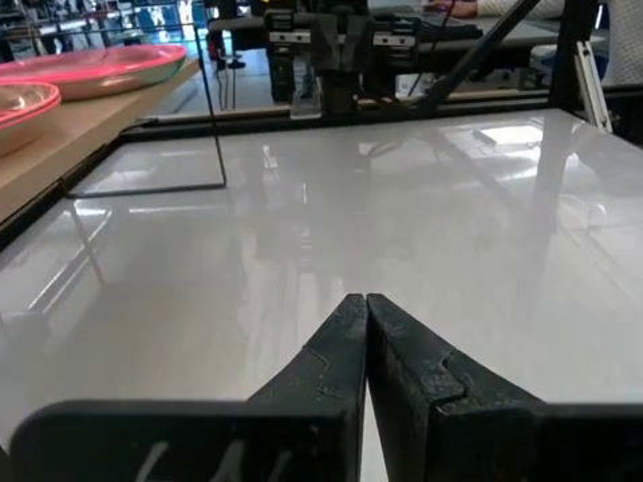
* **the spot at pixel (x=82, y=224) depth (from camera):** 19.0 inches
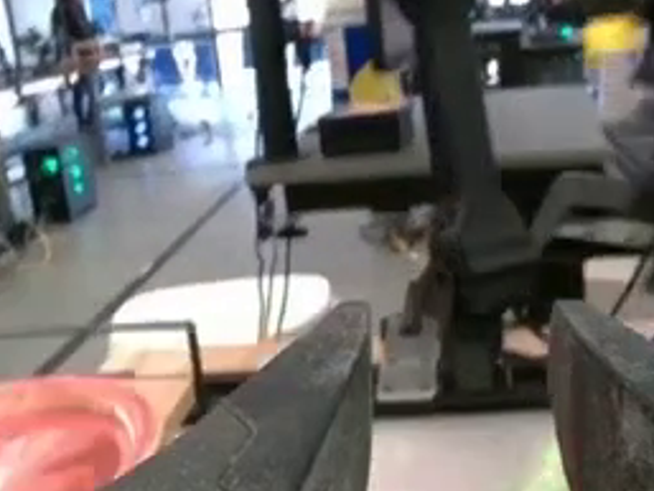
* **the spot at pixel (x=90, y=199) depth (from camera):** 194.9 inches
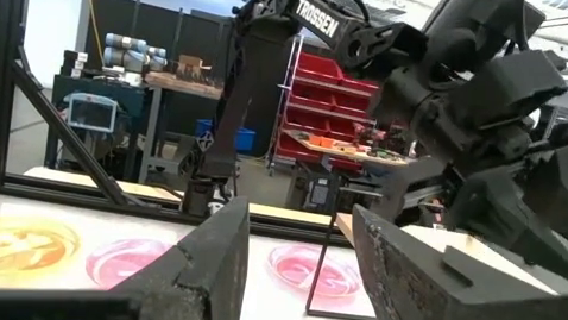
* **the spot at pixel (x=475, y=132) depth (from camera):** 11.3 inches
